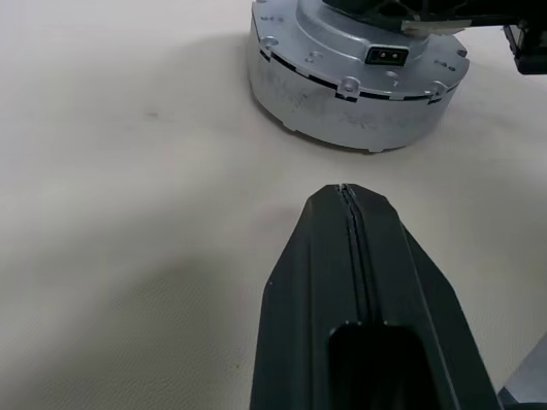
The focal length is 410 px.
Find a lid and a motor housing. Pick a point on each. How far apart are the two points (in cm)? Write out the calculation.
Lid: pixel (357, 58), depth ≈ 15.8 cm
Motor housing: pixel (338, 116), depth ≈ 16.1 cm
Offset across the image ≈ 2.4 cm
Depth offset = 16.1 − 15.8 = 0.3 cm
Total distance = √(offset across the image² + depth offset²) = √(2.4² + 0.3²) = 2.4 cm
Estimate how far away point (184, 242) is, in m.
0.12
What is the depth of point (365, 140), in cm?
17.0
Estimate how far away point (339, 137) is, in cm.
16.9
